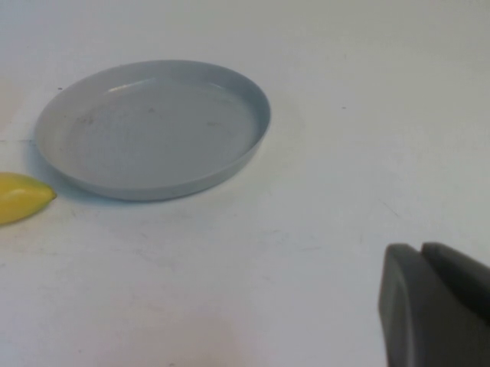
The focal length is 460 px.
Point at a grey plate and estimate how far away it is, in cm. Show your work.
Pixel: (153, 131)
Endpoints: (34, 130), (266, 130)
Size in the image = 266 − 34 = 232 px
Real size ≈ 18.0 cm
Depth = focal length × real size / size in the image = 460 × 18.0 / 232 = 35.7 cm
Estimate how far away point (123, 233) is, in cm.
29.8
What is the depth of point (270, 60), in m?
0.47
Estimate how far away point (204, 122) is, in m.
0.39
